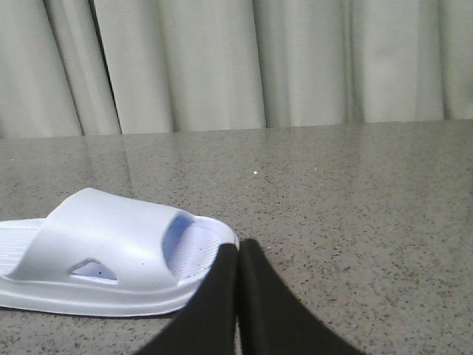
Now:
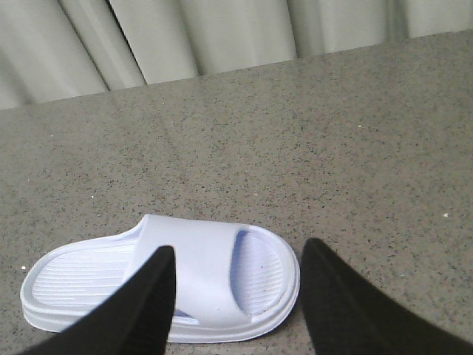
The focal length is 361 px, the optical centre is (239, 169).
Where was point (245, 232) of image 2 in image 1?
[190, 222]
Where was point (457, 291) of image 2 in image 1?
[399, 283]
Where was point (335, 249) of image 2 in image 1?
[279, 248]
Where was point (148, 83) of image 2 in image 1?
[123, 133]
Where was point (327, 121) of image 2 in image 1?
[286, 164]
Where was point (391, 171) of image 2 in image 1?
[341, 198]
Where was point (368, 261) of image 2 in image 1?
[312, 258]
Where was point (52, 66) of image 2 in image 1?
[35, 105]
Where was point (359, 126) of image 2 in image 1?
[315, 169]
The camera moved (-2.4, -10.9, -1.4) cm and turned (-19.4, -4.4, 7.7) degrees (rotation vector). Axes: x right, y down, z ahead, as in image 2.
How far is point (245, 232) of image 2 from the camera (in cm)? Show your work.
Same point in image 1: (190, 222)
Lens distortion: small
Corrected for the turn = (190, 222) rotated by (19.4, 4.4, -7.7) degrees = (217, 103)
Disparity in y = 103 - 232 = -129 px
Pixels from centre = 103 - 169 = -66 px
Depth = (focal length · move down - pixels from centre · move ahead) / disparity = (361 · (-10.9) - (-66) · (-1.4)) / (-129) = (-3934.9 - 92.4) / (-129) = -4027.3 / (-129) = 31.2 cm
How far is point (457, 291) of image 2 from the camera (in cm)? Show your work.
Same point in image 1: (399, 283)
Lens distortion: small
Corrected for the turn = (399, 283) rotated by (19.4, 4.4, -7.7) degrees = (432, 135)
Disparity in y = 135 - 291 = -156 px
Pixels from centre = 135 - 169 = -34 px
Depth = (focal length · move down - pixels from centre · move ahead) / disparity = (361 · (-10.9) - (-34) · (-1.4)) / (-156) = (-3934.9 - 47.6) / (-156) = -3982.5 / (-156) = 25.5 cm
